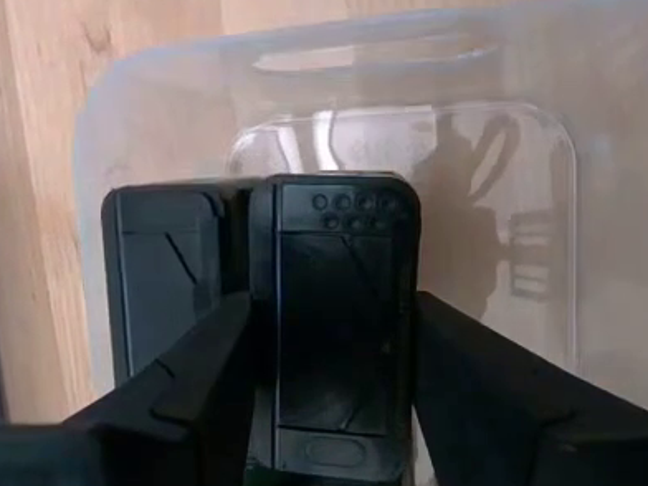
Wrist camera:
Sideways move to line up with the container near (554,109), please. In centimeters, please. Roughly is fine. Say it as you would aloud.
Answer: eight centimetres to the right
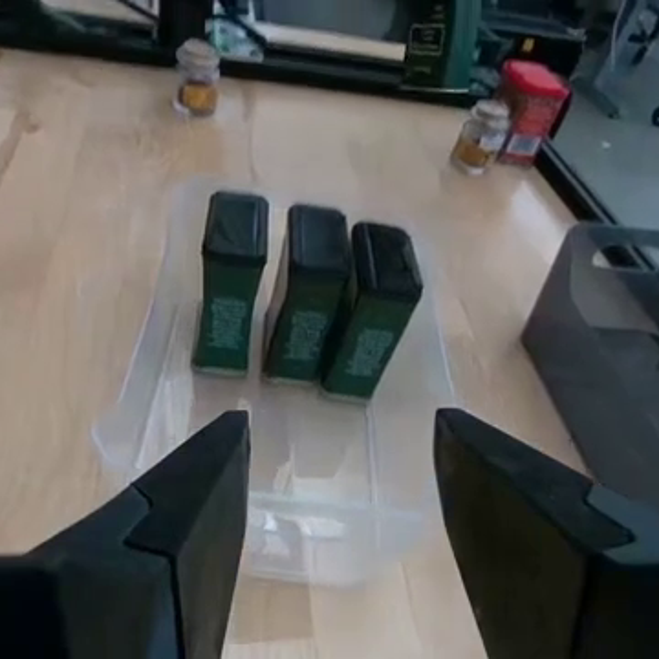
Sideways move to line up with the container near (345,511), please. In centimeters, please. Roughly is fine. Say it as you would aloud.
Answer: two centimetres to the right
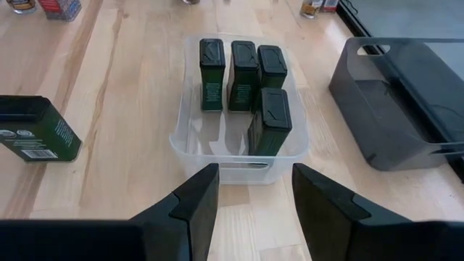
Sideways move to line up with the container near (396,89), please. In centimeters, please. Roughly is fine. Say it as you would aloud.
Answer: twenty-eight centimetres to the right
